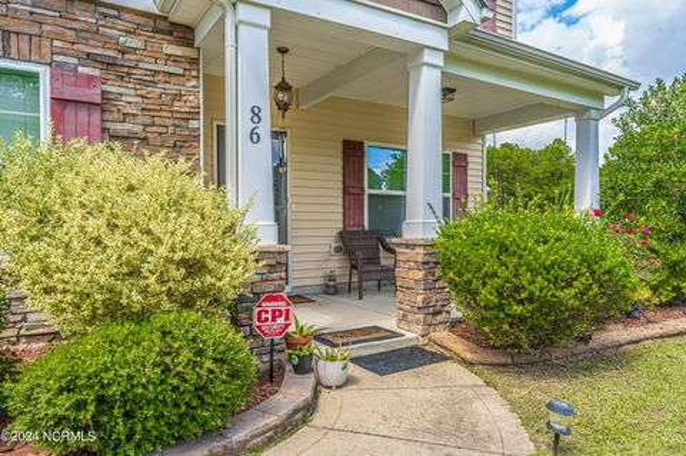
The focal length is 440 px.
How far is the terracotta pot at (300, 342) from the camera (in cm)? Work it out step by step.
Edge pixels: (285, 340), (312, 340)
Actual size ≈ 18.7 cm
Apparent size = 312 - 285 = 27 px
Depth = focal length * actual size / apparent size = 440 * 18.7 / 27 = 304.7 cm
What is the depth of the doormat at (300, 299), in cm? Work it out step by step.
Edge pixels: (291, 302), (314, 300)
Actual size ≈ 29.6 cm
Apparent size = sqrt((314 - 291)^2 + (302 - 300)^2) = 23 px
Depth = focal length * actual size / apparent size = 440 * 29.6 / 23 = 566.3 cm
